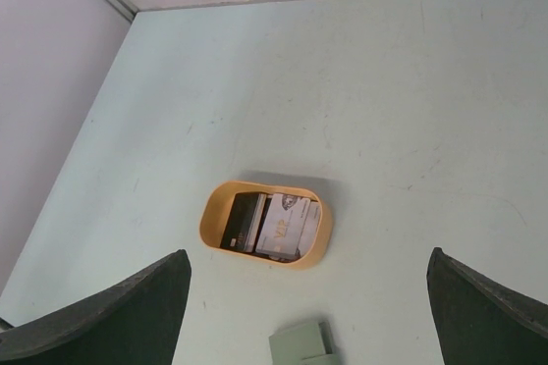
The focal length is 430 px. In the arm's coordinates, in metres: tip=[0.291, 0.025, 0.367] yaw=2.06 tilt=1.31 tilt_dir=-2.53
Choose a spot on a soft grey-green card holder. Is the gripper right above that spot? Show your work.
Soft grey-green card holder: pixel (306, 361)
Spot straight below the gripper: (451, 345)
Gap right in the image ≈ -0.161 m
Gap up in the image ≈ -0.014 m
Image right, in the arm's axes = (cos(yaw), sin(yaw)) = (cos(2.06), sin(2.06)) = (-0.470, 0.883)
Image up, in the arm's axes = (-sin(yaw), cos(yaw)) = (-0.883, -0.470)
Move = gap right × image right + gap up × image up = -0.161 × (-0.470, 0.883) + (-0.014) × (-0.883, -0.470) = (0.088, -0.136) m
Goal = tip + move = (0.291, 0.025) + (0.088, -0.136) = (0.379, -0.111) m
Length of the move = √(0.088² + (-0.136)²) = 0.162 m
Lined up (within 0.02 m)? 0.162 ≥ 0.02, so no
